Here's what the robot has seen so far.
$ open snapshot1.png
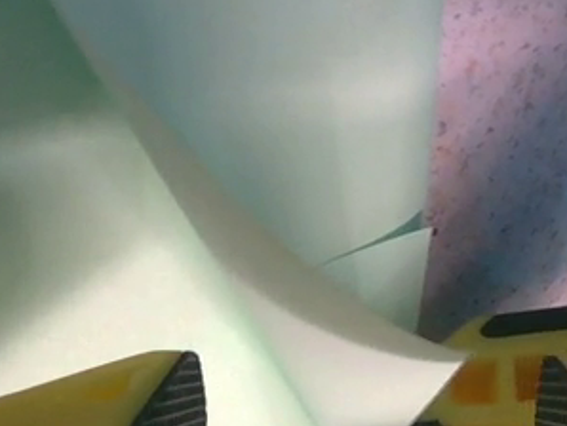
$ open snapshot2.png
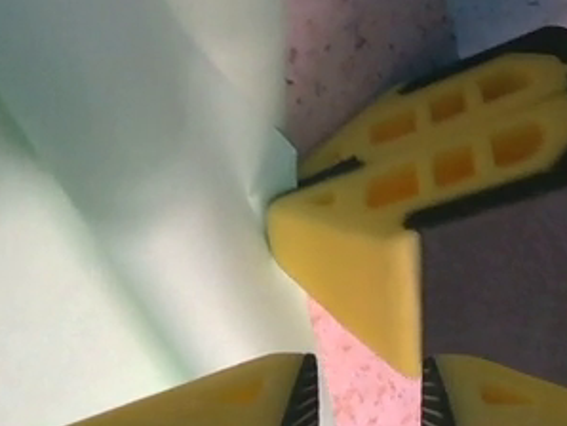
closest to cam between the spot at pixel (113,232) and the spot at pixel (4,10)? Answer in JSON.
{"value": "spot at pixel (4,10)"}
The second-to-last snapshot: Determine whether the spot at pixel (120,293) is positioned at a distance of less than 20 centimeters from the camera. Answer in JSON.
{"value": true}
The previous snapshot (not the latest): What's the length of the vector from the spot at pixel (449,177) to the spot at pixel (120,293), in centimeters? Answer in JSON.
{"value_cm": 7.7}
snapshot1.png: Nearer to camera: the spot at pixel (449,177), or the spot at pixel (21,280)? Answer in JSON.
{"value": "spot at pixel (21,280)"}
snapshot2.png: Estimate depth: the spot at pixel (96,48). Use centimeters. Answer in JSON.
{"value_cm": 11.6}
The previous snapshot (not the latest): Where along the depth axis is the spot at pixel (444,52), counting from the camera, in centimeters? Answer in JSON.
{"value_cm": 14.0}
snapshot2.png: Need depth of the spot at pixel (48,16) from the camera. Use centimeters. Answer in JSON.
{"value_cm": 11.0}
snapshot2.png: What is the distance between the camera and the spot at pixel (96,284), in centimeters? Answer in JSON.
{"value_cm": 13.4}
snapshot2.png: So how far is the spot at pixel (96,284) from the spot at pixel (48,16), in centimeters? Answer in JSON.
{"value_cm": 4.7}
